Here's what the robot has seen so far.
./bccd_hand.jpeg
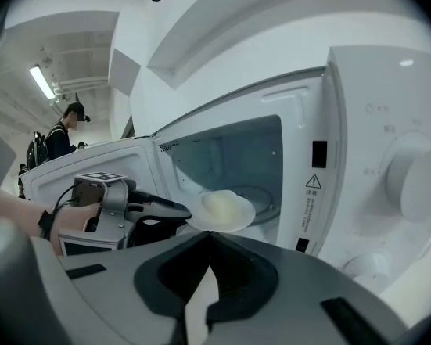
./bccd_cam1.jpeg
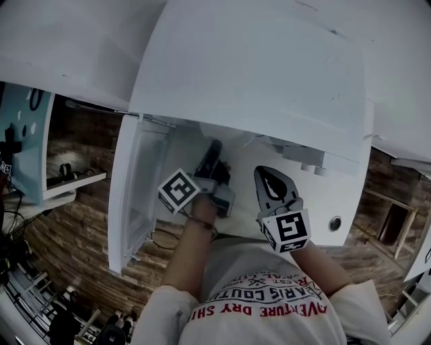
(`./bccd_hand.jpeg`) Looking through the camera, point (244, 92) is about 10.1 cm away.
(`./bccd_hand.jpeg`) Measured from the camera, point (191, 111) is 15.4 cm away.
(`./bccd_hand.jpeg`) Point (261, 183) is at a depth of 34.3 cm.
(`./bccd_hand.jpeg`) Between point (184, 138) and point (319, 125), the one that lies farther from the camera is point (184, 138).
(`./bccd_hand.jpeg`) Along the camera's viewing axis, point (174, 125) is 19.5 cm out.
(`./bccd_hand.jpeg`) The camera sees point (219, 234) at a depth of 9.8 cm.
